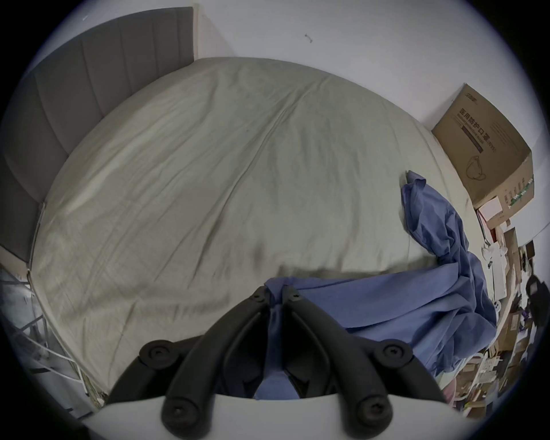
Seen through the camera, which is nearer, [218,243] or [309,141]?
[218,243]

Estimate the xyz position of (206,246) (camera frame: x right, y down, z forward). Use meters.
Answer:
(-0.066, 0.024, 0.146)

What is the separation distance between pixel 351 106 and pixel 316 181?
0.366 metres

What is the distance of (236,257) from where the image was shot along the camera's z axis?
0.147 metres

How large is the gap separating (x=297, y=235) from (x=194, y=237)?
10.3 centimetres

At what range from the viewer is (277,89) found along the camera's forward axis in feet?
1.070

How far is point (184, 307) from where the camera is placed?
4.66 inches

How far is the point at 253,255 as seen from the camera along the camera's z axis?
151 mm

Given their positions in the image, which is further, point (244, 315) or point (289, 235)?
point (289, 235)

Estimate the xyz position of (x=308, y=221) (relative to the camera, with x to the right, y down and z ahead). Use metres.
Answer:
(0.036, 0.001, 0.175)

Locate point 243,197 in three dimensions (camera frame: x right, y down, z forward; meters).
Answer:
(-0.035, -0.026, 0.175)

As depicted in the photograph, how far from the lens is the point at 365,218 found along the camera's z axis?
0.191m

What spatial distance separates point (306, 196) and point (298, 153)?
73 mm

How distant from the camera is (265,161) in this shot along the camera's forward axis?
0.204 metres

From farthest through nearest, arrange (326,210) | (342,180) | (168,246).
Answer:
(342,180) > (326,210) > (168,246)

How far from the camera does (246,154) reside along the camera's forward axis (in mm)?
204

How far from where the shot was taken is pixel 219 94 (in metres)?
0.281

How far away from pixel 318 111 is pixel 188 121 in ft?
0.880

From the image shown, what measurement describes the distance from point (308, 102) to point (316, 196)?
0.274m

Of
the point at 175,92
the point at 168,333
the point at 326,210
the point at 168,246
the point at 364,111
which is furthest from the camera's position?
the point at 364,111

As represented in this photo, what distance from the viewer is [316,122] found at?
27.2 centimetres

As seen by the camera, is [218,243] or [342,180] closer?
[218,243]

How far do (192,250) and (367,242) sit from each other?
194mm
